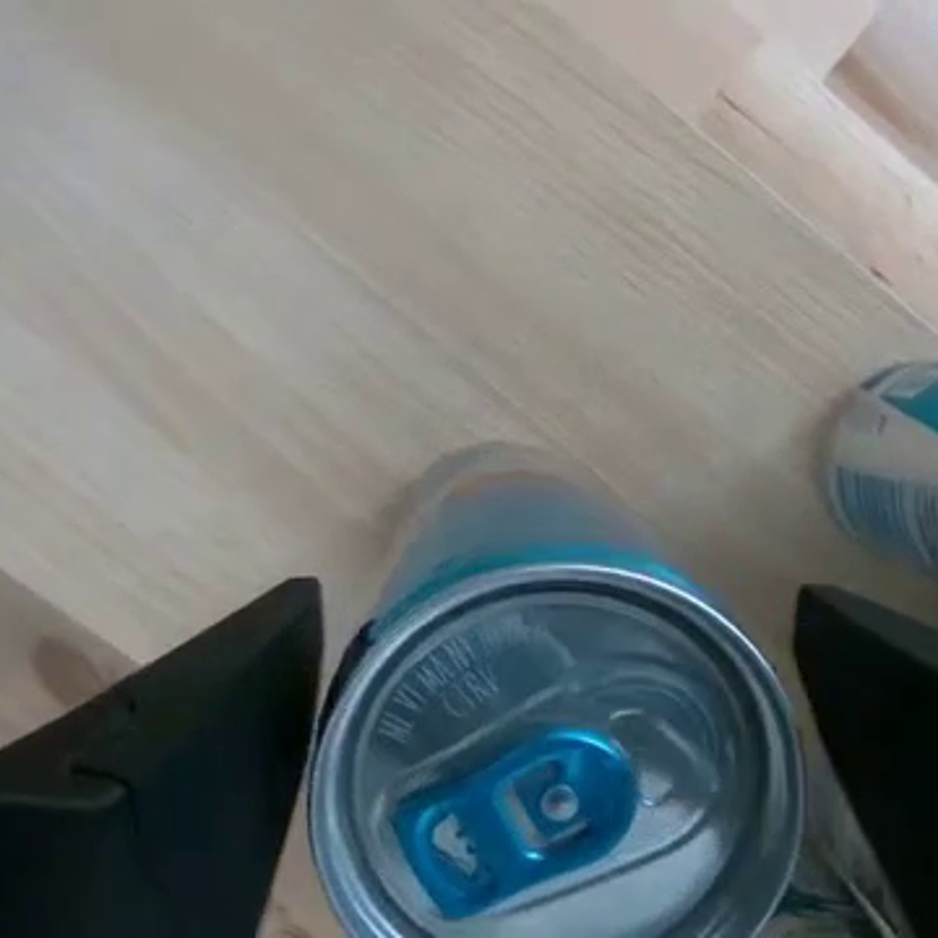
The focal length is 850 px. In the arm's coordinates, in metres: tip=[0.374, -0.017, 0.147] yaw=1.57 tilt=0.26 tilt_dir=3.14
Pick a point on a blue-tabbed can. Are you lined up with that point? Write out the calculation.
Blue-tabbed can: at (548, 756)
Spot straight below the gripper: (582, 611)
Offset right in the picture ≈ -0.005 m
Offset up in the picture ≈ -0.009 m
Picture right, in the arm's axes = (cos(yaw), sin(yaw)) = (cos(1.57), sin(1.57)) = (0.001, 1.000)
Picture up, in the arm's axes = (-sin(yaw), cos(yaw)) = (-1.000, 0.001)
Move = offset right * picture right + offset up * picture up = -0.005 * (0.001, 1.000) + (-0.009) * (-1.000, 0.001) = (0.009, -0.005) m
Target = tip + move = (0.374, -0.017) + (0.009, -0.005) = (0.383, -0.022) m
Distance to move = sqrt(0.009^2 + (-0.005)^2) = 0.010 m
Lined up (within 0.02 m)? 0.010 < 0.02, so yes
